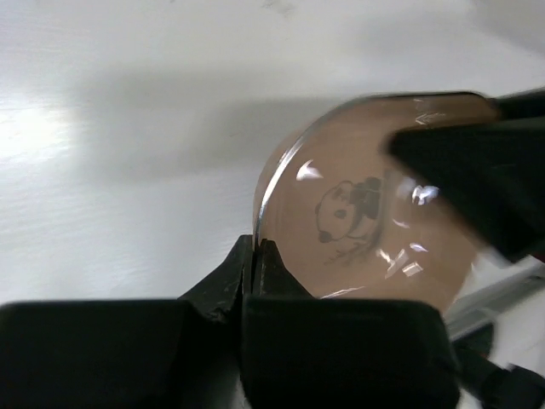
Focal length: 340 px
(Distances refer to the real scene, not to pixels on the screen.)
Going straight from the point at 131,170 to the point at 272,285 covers 209 millimetres.
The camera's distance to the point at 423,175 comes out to 171 millimetres.
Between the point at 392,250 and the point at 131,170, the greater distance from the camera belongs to the point at 131,170.
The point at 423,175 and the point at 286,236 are 77 millimetres apart.
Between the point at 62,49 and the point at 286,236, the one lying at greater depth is the point at 62,49.
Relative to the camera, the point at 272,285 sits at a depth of 89 millimetres.
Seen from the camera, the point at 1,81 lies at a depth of 212 millimetres.
